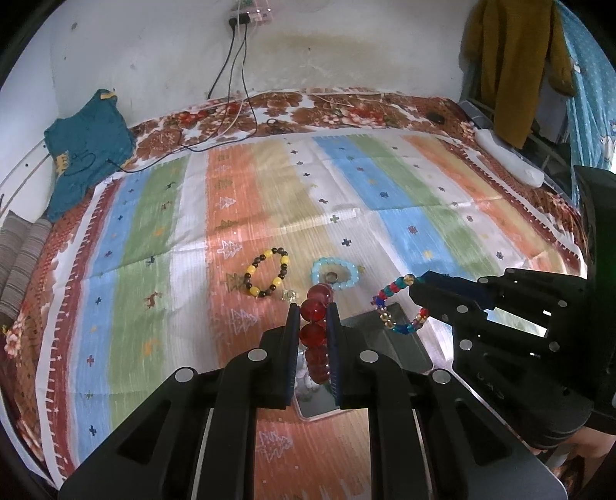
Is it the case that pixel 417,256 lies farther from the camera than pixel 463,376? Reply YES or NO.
YES
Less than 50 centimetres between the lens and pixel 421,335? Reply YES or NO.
YES
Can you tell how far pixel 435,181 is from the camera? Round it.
56 centimetres
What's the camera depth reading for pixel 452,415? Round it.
5 centimetres
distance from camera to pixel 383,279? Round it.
35 centimetres
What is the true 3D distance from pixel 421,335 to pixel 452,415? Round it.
27 centimetres
